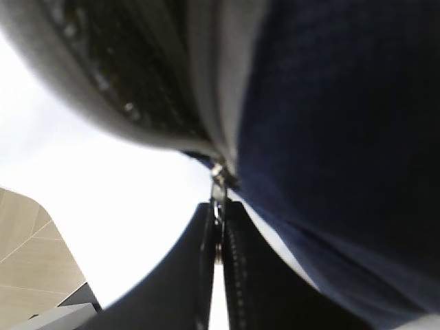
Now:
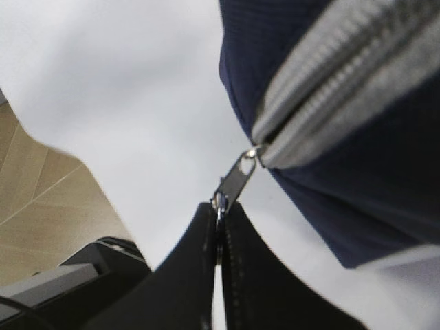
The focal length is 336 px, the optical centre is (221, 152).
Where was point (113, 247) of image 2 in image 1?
hidden
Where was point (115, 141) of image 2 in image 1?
[78, 183]
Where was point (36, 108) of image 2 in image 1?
out of view
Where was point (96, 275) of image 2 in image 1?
[96, 313]
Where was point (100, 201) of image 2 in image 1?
hidden
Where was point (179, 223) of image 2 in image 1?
hidden
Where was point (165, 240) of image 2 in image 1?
hidden
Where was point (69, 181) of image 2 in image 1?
hidden
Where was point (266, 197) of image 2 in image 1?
hidden
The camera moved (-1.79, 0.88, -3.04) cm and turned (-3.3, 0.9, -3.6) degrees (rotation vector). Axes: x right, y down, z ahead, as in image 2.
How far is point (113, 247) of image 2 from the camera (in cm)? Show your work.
Same point in image 1: hidden, so can't triangulate
Depth by eye ≈ 89.7 cm
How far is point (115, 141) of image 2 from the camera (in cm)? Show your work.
Same point in image 1: (78, 183)
Lens distortion: small
With the camera's turn undone = (78, 183) rotated by (3.3, -0.9, 3.6) degrees = (71, 154)
Shift in x = 71 - 115 = -44 px
Pixels from centre = 71 - 221 = -150 px
Depth = (focal length · move right - pixels from centre · move ahead) / shift = (336 · (-1.79) - (-150) · (-3.04)) / (-44) = (-601.44 - 456) / (-44) = -1057.44 / (-44) = 24.0 cm
